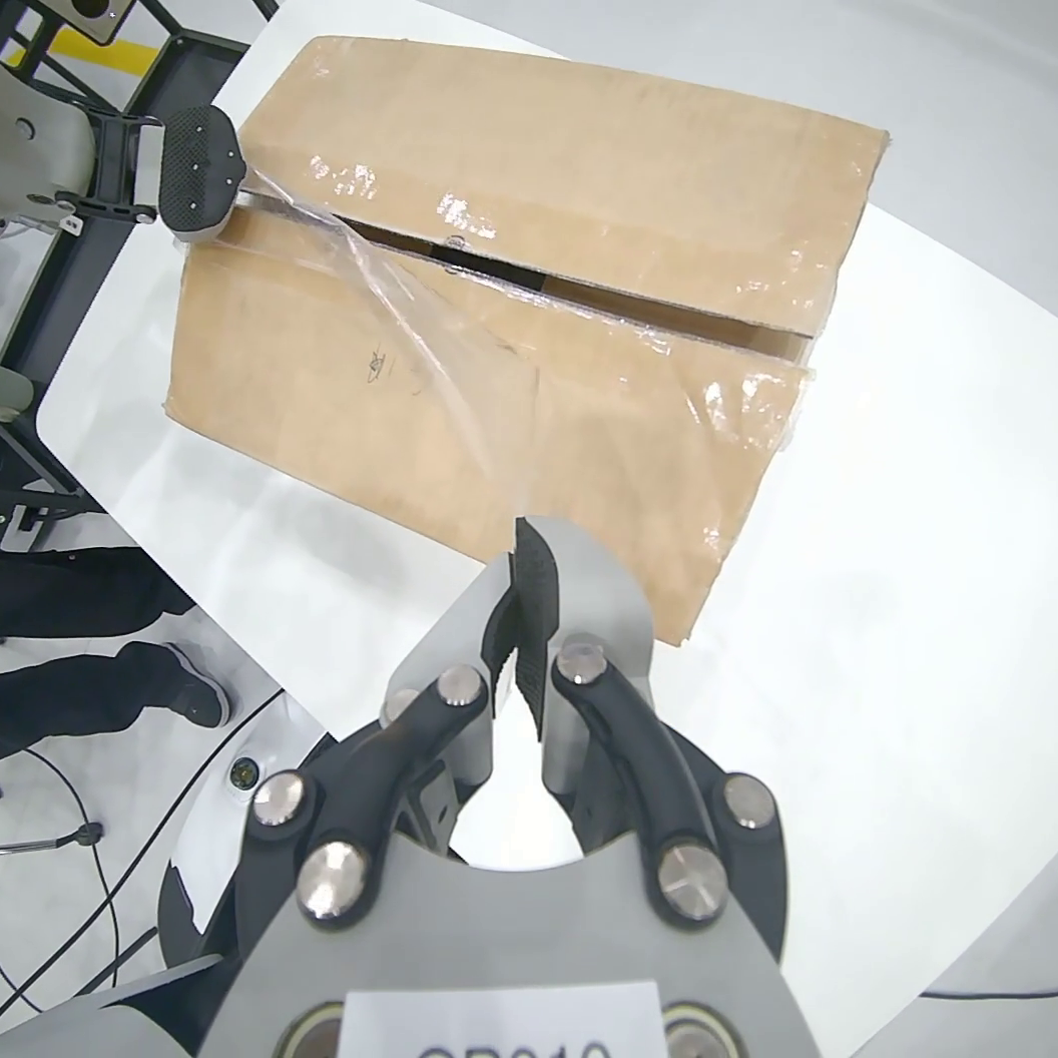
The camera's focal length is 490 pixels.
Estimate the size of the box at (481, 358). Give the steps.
Real size ≈ 24.6 cm
Endpoints: (411, 528), (603, 68)
Size in pixels = sqrt((603 - 411)^2 + (528 - 68)^2) = 498 px
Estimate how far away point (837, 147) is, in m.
0.194
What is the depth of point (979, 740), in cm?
31.3
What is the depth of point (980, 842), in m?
0.307
